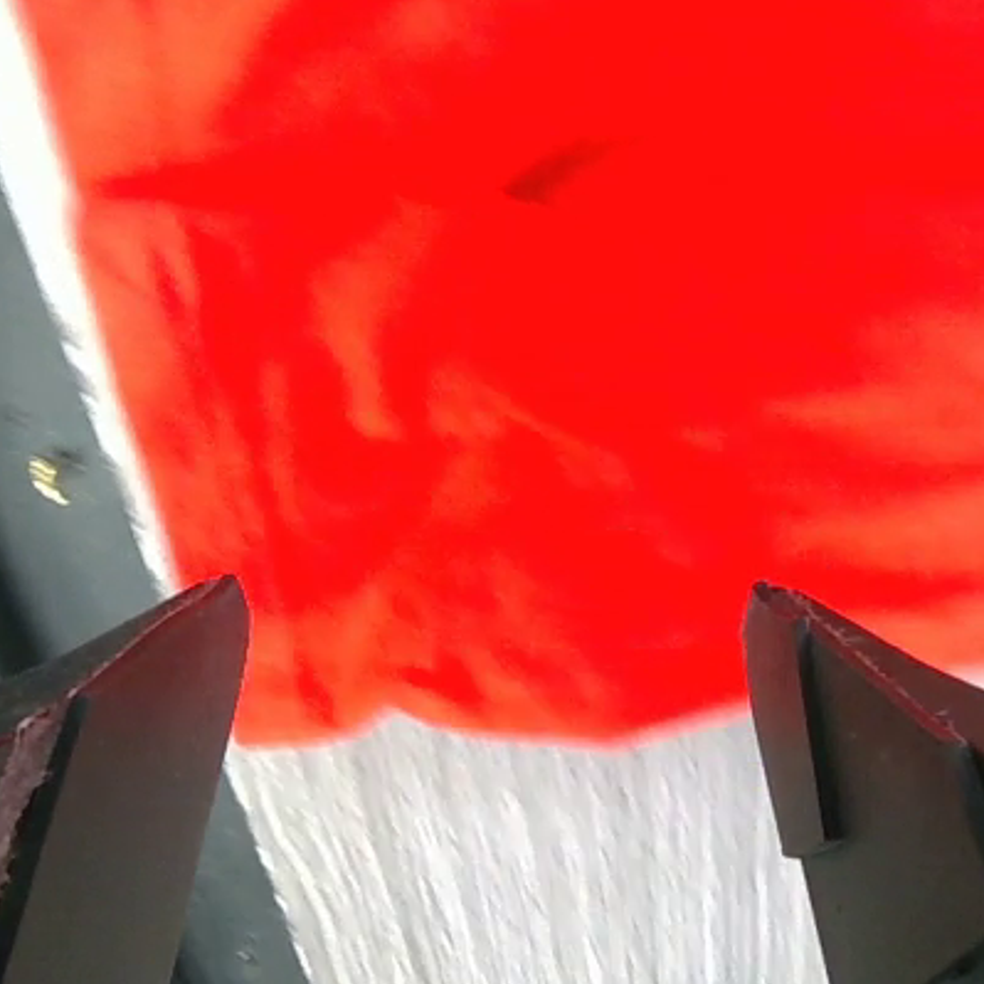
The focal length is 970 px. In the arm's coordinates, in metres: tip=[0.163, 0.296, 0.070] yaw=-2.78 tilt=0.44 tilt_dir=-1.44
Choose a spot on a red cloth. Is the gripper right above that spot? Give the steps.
Red cloth: at (573, 267)
Where the gripper would land: (473, 466)
Error right in the picture: about 0.020 m
Error up in the picture: about 0.041 m
Picture right, in the arm's axes = (cos(yaw), sin(yaw)) = (cos(-2.78), sin(-2.78)) = (-0.935, -0.354)
Picture up, in the arm's axes = (-sin(yaw), cos(yaw)) = (0.354, -0.935)
Move = error right * picture right + error up * picture up = 0.020 * (-0.935, -0.354) + 0.041 * (0.354, -0.935) = (-0.004, -0.045) m
Goal = tip + move = (0.163, 0.296) + (-0.004, -0.045) = (0.159, 0.251) m
Length of the move = sqrt((-0.004)^2 + (-0.045)^2) = 0.045 m
Lined up (within 0.02 m)? 0.045 >= 0.02, so no
